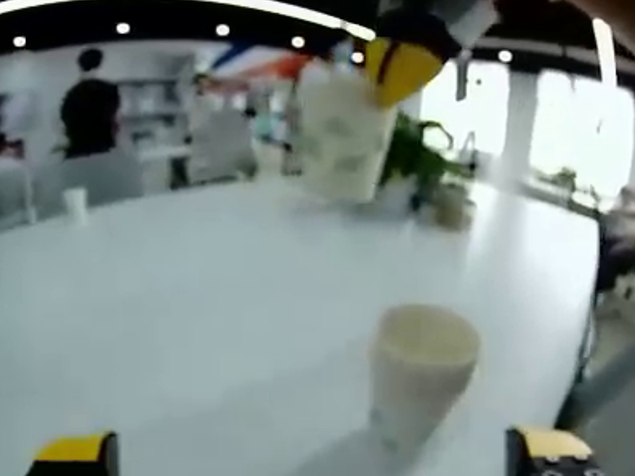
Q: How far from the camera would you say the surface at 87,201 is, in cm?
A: It's roughly 109 cm from the lens.
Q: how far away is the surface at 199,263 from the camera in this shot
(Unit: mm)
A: It's about 551 mm away.
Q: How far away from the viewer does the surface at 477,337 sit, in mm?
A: Roughly 209 mm.
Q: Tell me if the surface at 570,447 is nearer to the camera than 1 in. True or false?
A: false
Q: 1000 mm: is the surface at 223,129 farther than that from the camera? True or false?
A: true
